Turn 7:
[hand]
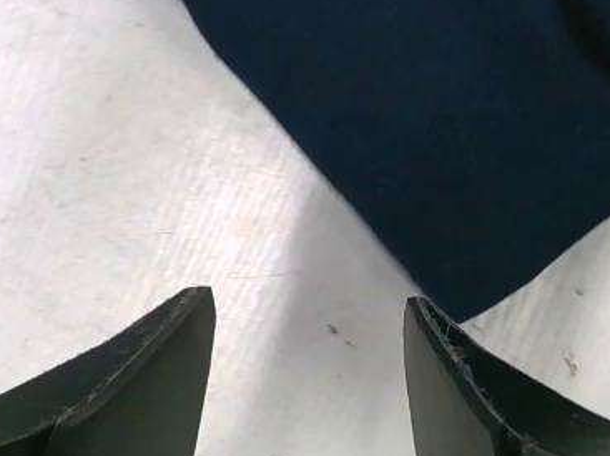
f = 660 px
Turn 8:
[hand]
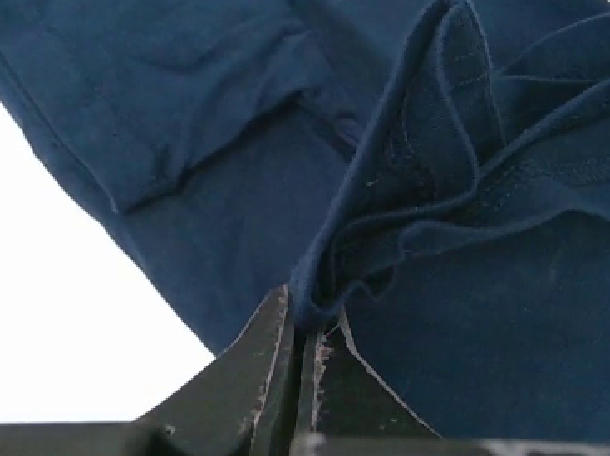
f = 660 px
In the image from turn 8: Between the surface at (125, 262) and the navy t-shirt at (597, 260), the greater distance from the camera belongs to the surface at (125, 262).
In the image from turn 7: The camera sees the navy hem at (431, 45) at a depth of 0.203 m.
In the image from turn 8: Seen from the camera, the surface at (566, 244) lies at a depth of 0.217 m.
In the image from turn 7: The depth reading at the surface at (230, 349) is 0.221 m.
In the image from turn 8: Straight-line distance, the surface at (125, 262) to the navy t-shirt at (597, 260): 0.171 m.
